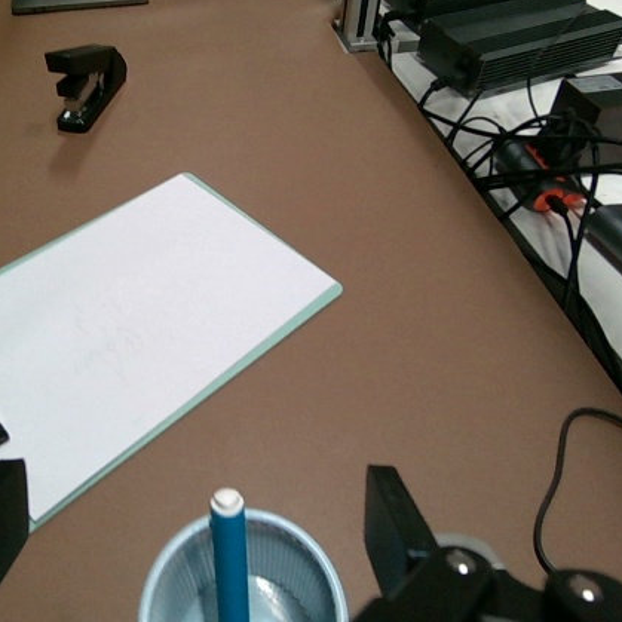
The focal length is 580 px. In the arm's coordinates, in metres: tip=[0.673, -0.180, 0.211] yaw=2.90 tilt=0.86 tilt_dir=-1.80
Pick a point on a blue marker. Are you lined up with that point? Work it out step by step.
Blue marker: pixel (229, 558)
Going straight down, the gripper lands at: (219, 593)
Gap right in the picture ~ 0.006 m
Gap up in the picture ~ 0.011 m
Picture right, in the arm's axes = (cos(yaw), sin(yaw)) = (cos(2.90), sin(2.90)) = (-0.971, 0.239)
Picture up, in the arm's axes = (-sin(yaw), cos(yaw)) = (-0.239, -0.971)
Move = gap right * picture right + gap up * picture up = 0.006 * (-0.971, 0.239) + 0.011 * (-0.239, -0.971) = (-0.008, -0.009) m
Goal = tip + move = (0.673, -0.180) + (-0.008, -0.009) = (0.665, -0.189) m
Length of the move = sqrt((-0.008)**2 + (-0.009)**2) = 0.012 m
Lined up (within 0.02 m)? 0.012 < 0.02, so yes
